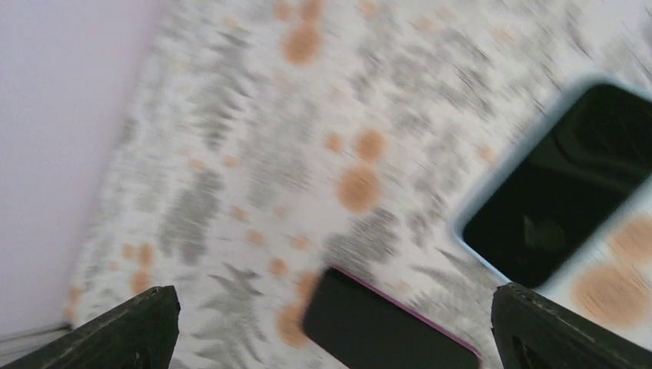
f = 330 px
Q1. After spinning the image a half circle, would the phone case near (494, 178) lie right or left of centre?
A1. left

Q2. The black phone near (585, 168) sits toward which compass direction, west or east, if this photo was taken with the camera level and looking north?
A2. east

